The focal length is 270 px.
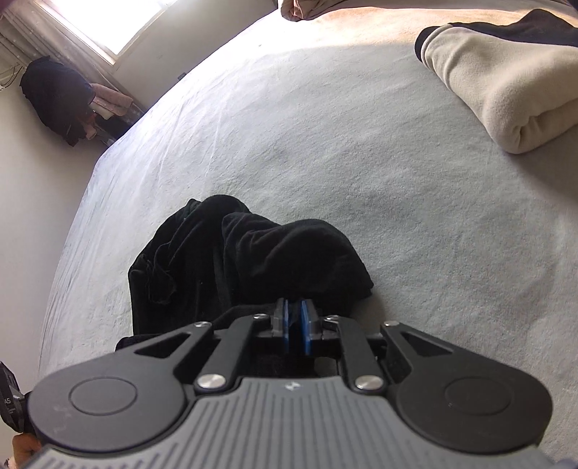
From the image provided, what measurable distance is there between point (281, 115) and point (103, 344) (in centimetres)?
43.1

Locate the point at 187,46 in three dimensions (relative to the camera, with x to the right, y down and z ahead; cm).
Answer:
(-80.3, -149.4, 153.9)

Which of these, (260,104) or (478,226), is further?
(260,104)

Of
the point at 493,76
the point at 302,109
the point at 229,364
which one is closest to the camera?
the point at 229,364

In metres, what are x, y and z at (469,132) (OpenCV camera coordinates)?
(0.144, -0.088, 0.170)

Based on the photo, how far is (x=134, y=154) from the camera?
73.1 centimetres

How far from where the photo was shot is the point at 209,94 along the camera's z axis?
56.3 cm

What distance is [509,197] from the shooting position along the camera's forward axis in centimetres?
13.6

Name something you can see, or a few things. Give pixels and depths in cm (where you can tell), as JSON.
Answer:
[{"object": "folded cream garment", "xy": [506, 90]}, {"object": "bed", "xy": [397, 180], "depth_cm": 19.0}]

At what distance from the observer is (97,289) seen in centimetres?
41.7

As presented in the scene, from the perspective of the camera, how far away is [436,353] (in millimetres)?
68

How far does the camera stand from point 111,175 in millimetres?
817

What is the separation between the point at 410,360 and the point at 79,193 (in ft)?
6.229

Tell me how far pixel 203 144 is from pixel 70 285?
0.592 metres

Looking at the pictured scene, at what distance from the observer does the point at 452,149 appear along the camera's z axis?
0.174 m

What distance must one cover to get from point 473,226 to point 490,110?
84 millimetres

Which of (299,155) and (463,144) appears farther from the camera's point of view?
(299,155)

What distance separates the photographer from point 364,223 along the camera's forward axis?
190 millimetres
